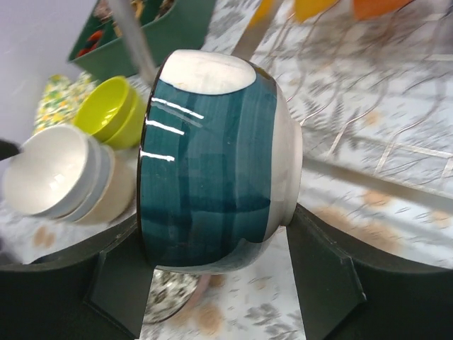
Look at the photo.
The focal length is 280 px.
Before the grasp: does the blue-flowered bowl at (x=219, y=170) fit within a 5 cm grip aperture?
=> no
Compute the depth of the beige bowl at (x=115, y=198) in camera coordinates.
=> 36.1 cm
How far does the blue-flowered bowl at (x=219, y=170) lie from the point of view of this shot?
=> 9.5 cm
